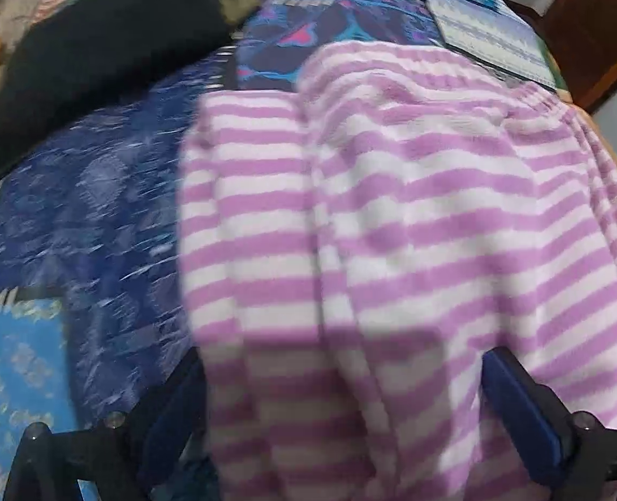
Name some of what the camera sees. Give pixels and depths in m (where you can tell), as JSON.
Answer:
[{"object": "black folded garment", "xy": [98, 46]}, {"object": "patchwork bedspread", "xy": [77, 213], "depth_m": 0.165}]

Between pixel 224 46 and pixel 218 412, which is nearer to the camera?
pixel 218 412

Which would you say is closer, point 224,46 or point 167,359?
point 167,359

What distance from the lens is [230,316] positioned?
0.102 m

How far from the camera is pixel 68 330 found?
14.0cm

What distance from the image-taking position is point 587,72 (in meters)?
1.218

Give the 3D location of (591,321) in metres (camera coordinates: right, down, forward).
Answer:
(0.096, 0.024, 0.081)

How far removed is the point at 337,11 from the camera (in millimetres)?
217

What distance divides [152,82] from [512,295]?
0.877 feet

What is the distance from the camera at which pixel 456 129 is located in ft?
0.332

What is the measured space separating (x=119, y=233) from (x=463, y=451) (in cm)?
17.9

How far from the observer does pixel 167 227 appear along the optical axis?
14.5 cm

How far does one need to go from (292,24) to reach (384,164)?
7.30 inches

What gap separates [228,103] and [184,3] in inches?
7.73

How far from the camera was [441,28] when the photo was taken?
0.846 feet

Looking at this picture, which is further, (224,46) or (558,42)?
(558,42)

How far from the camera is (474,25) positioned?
0.929 feet

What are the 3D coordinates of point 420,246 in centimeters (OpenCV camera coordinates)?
(3.2, -0.1, 9.3)
